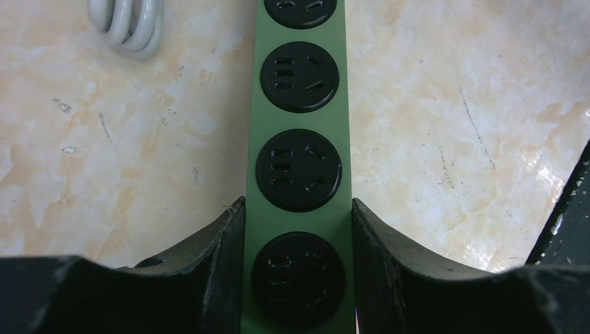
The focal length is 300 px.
- Give me the direct distance from the point at (356, 298) to the point at (137, 239). In cm, please.
- Best guess: 12.5 centimetres.
- Between the point at (226, 269) and the point at (356, 298), what's closest to the camera?
- The point at (226, 269), by the look of it.
- Would you say the point at (214, 110) is behind the point at (332, 184), depth-wise, from the camera's view? Write 1 for yes and 0 for no.
- 1
- What distance is the point at (530, 84) from the camera at? In cm, please.
- 23.9 centimetres or so.
- Estimate how far the point at (226, 269) lies from the point at (530, 84) in the physical scene. In cm, please.
- It comes to 27.2 centimetres.
- how far apart the point at (332, 184) and the point at (214, 110)
In cm, please.
- They're about 9.7 centimetres apart.
